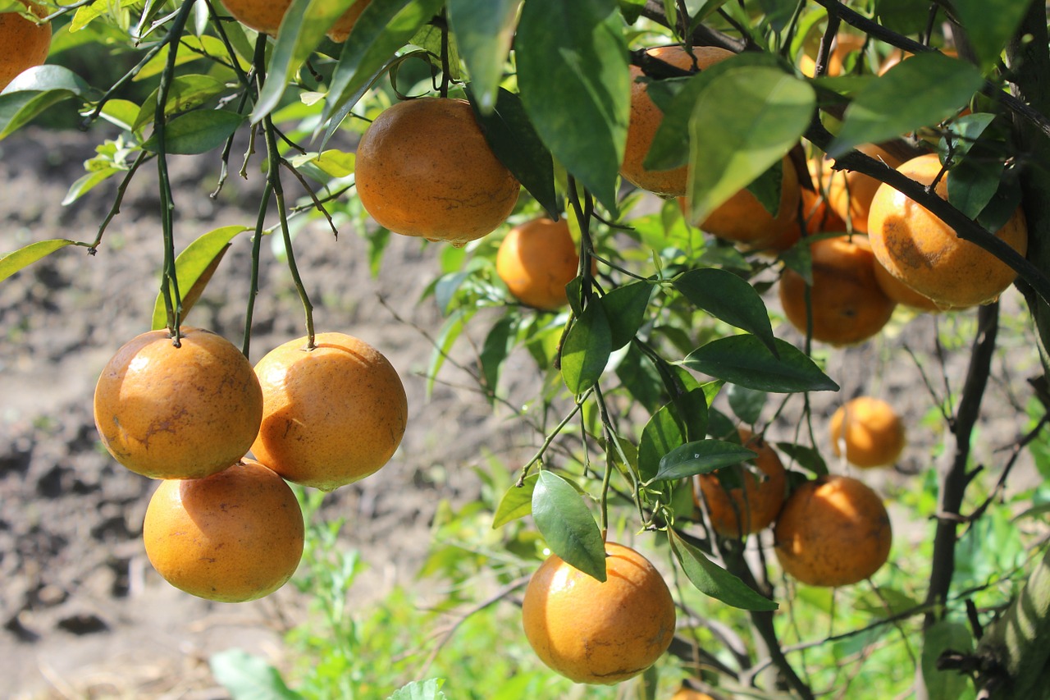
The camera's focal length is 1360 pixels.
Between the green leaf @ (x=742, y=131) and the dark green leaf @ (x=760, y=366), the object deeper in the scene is the dark green leaf.
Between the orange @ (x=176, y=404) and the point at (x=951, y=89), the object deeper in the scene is the orange @ (x=176, y=404).
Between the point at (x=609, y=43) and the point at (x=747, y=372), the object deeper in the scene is the point at (x=747, y=372).
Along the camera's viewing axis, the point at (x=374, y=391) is 66.5 cm out.
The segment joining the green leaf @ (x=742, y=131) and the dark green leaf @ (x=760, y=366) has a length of 24.4 cm.
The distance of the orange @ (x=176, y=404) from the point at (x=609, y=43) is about 25.5 cm.
